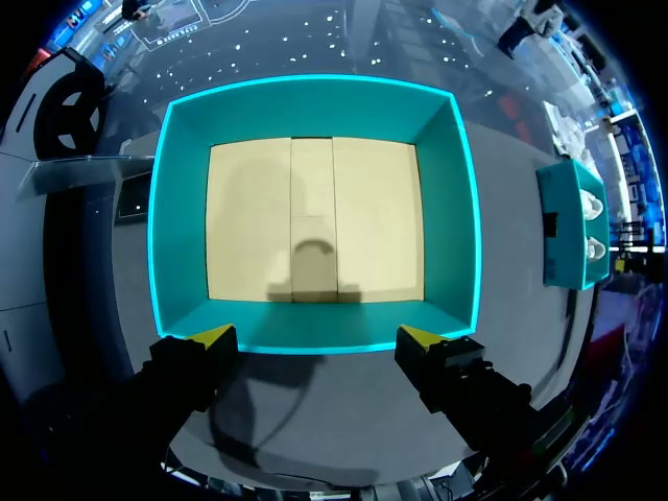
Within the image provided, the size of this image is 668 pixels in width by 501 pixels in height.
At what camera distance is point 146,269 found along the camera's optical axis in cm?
32.3

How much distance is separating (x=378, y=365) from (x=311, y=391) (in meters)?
0.13

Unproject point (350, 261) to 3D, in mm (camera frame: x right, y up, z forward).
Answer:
(35, -17, 333)

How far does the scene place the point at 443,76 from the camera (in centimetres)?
33.5

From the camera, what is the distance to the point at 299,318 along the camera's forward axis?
0.27 m

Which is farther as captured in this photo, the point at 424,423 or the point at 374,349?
the point at 424,423

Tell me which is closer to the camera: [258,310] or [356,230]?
[258,310]

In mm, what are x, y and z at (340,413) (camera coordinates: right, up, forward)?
(27, -318, 342)

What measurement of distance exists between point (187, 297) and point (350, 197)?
0.28 m

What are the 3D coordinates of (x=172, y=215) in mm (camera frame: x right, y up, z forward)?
(-197, 44, 231)

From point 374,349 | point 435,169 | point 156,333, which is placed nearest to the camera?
point 374,349

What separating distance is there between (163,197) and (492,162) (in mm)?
578

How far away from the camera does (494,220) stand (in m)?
0.35

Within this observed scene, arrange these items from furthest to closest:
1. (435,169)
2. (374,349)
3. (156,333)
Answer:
(156,333), (435,169), (374,349)

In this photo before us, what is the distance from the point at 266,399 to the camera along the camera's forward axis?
0.34 meters

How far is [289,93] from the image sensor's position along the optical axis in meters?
0.22

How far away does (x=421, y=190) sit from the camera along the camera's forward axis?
33.5cm

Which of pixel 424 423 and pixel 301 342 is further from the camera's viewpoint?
pixel 424 423

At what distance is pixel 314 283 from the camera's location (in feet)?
1.08

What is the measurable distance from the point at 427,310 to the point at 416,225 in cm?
13.6

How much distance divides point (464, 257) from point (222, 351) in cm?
25.7

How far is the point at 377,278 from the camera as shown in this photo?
0.33m

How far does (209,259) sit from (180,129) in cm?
20.8
